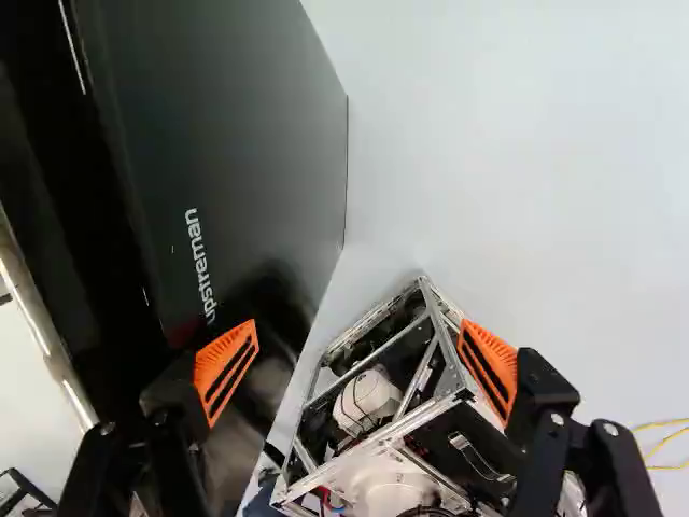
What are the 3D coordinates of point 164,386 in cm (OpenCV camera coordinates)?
(-8.3, 5.1, 11.1)

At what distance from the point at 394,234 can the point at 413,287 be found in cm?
19.2

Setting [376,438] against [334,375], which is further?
[334,375]

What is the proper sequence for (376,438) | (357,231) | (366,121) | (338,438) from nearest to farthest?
(376,438)
(338,438)
(366,121)
(357,231)

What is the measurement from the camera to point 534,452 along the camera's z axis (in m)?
0.091

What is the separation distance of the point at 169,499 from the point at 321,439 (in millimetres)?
696

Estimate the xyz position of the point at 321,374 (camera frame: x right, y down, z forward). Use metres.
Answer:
(-0.135, 0.423, 1.031)

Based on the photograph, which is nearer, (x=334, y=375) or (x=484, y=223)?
(x=484, y=223)

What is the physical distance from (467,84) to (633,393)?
1374 millimetres

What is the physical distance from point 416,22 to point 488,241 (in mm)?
652

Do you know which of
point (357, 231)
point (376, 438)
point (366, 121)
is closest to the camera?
point (376, 438)

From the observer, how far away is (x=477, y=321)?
38.30 inches

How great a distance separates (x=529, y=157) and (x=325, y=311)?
0.847 metres

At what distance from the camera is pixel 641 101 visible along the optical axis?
26.58 inches

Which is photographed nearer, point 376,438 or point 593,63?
point 376,438

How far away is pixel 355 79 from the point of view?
0.719 m

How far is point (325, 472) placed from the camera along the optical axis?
496 millimetres

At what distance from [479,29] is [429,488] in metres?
1.070

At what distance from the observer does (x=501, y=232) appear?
0.843m

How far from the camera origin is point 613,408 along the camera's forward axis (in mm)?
1071

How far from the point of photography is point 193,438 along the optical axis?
0.116 m

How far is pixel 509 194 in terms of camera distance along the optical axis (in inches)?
31.33

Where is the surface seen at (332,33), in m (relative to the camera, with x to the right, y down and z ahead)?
(-0.062, -0.632, 0.684)
